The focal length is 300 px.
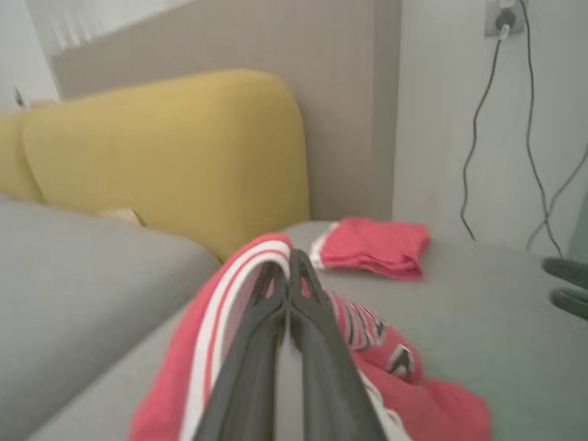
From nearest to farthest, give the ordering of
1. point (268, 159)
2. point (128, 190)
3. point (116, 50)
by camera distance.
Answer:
point (268, 159)
point (128, 190)
point (116, 50)

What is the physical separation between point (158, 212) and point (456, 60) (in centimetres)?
86.8

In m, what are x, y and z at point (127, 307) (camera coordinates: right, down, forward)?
(-0.300, 0.156, 0.519)

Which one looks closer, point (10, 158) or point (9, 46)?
point (10, 158)

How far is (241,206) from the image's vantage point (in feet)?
2.15

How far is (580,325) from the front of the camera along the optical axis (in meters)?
0.35

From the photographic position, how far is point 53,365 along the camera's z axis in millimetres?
407

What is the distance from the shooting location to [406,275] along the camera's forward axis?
47.5 cm

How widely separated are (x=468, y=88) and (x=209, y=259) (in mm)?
779

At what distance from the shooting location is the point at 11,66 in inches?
62.13

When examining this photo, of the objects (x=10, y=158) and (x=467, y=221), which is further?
(x=10, y=158)

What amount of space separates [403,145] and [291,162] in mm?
378

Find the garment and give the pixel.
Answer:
(421,404)

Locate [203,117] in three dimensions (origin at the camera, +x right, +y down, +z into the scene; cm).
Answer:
(-19.6, -22.1, 64.6)

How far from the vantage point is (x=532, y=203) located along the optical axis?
816 mm

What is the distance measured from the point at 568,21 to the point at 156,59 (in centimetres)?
113.3

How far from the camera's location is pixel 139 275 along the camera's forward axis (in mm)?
610

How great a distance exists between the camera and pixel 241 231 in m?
0.68
